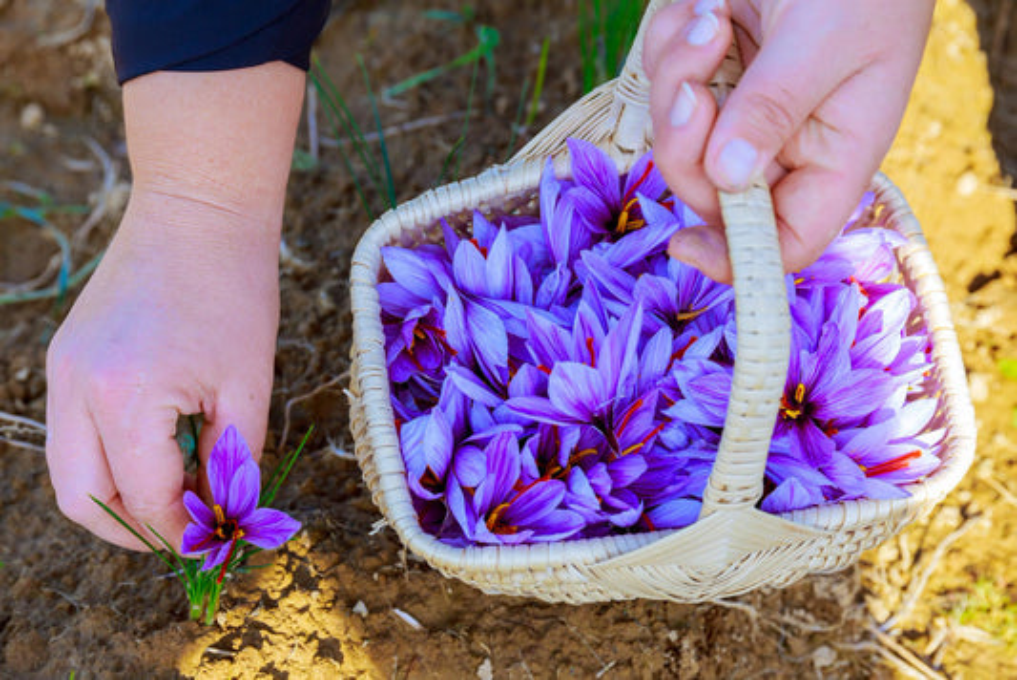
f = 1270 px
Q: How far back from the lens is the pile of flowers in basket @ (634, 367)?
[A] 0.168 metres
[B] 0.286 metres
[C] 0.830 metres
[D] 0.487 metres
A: [D]
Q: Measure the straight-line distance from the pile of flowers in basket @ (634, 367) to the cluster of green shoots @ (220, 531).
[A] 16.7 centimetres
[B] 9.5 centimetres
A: [A]
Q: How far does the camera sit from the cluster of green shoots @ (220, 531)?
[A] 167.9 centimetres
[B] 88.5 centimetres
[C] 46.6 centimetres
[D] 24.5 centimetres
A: [C]
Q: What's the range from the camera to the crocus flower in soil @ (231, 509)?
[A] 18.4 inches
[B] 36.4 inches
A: [A]
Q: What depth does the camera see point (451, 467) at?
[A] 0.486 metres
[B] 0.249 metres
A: [A]
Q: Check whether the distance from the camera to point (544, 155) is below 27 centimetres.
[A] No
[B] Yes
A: [A]
